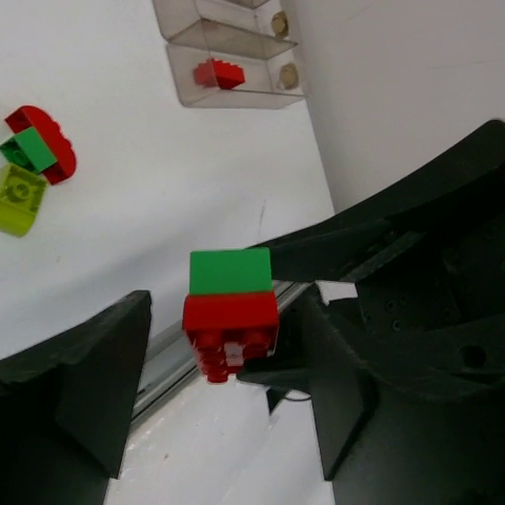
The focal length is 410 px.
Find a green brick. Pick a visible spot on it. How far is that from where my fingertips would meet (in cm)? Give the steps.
Where the fingertips would meet: at (223, 302), depth: about 14.9 cm
Green brick: at (238, 270), depth: about 15.7 cm
Forward = object depth - fingertip depth = 15.7 - 14.9 = 0.8 cm
Right of the fingertips: about 0.5 cm
Down from the fingertips: about -1.1 cm
Total distance = sqrt(forward^2 + right^2 + down^2) = sqrt(0.8^2 + 0.5^2 + (-1.1)^2) = 1.4 cm
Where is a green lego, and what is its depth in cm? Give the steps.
Pixel: (19, 189)
Edge pixels: (3, 230), (26, 170)
Size in pixels = sqrt((26 - 3)^2 + (230 - 170)^2) = 64 px
Physical size: about 5.0 cm
Depth = focal length * physical size / size in pixels = 410 * 5.0 / 64 = 32.0 cm
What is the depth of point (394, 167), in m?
0.738
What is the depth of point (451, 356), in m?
0.135
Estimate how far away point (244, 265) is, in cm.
15.9
